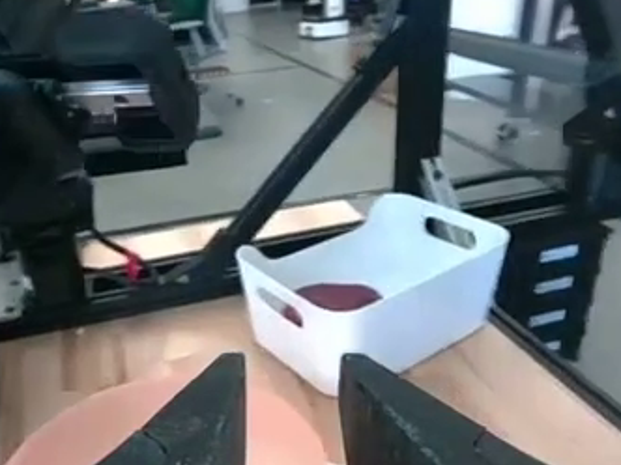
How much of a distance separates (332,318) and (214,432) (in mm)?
337

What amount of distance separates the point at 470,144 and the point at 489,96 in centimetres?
28.2

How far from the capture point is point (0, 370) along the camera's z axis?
0.471 m

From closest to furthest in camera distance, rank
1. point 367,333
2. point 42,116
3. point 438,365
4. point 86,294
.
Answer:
point 42,116 → point 367,333 → point 438,365 → point 86,294

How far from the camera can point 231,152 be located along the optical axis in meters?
3.601

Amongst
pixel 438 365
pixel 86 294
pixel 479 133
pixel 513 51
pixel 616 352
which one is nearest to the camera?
pixel 438 365

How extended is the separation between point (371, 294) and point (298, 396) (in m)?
0.095

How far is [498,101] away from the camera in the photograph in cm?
336.5

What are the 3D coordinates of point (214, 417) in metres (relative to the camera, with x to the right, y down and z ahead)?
(-0.012, 0.024, 0.076)

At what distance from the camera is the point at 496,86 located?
11.058 feet

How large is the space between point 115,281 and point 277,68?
493.8 cm

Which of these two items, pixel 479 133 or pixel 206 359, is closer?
pixel 206 359

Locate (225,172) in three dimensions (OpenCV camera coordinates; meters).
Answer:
(-0.468, -0.321, 3.281)

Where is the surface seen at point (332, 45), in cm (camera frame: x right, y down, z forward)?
(16.5, -160.5, 539.5)

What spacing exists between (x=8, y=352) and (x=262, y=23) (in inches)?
222.86

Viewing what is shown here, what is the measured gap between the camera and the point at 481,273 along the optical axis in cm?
47.8

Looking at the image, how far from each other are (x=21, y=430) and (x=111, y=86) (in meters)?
0.301

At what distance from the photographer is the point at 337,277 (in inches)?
21.95

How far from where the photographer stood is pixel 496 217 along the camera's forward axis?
0.687 meters

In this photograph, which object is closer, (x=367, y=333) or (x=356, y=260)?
(x=367, y=333)

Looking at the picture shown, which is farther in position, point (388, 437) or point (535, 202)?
point (535, 202)

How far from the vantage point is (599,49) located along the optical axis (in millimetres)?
680

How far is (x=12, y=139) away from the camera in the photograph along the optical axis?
227 millimetres
